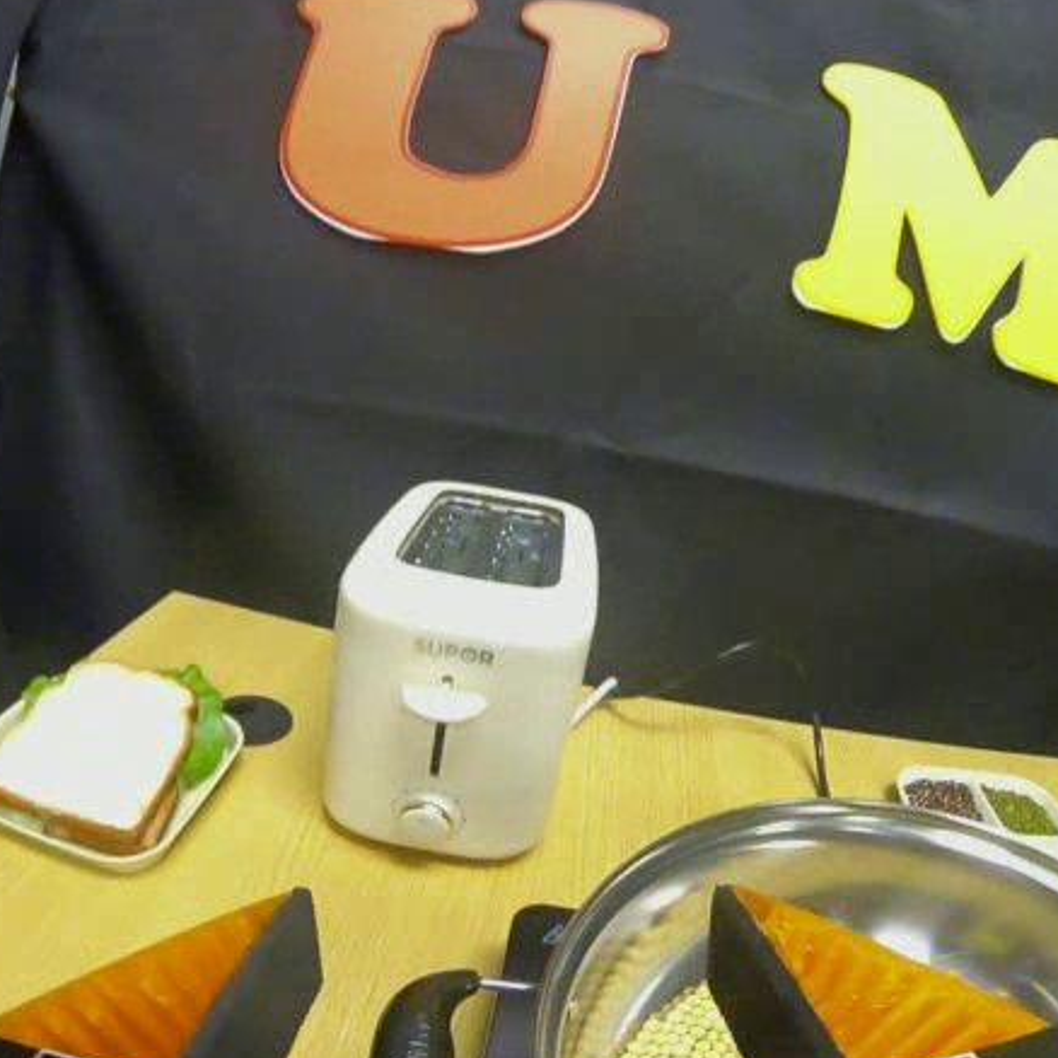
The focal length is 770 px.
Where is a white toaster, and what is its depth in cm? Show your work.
Pixel: (474, 564)
Edge pixels: (333, 646), (580, 692)
Size in the image = sqrt((580 - 333)**2 + (692 - 646)**2) = 251 px
Actual size ~ 11.1 cm
Depth = focal length * actual size / size in the image = 770 * 11.1 / 251 = 34.1 cm
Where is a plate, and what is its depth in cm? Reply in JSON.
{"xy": [194, 793], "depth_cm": 35.5}
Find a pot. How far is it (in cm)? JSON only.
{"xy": [902, 873], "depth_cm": 27.8}
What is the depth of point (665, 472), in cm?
62.9
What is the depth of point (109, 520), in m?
0.602
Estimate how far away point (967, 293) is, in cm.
57.6
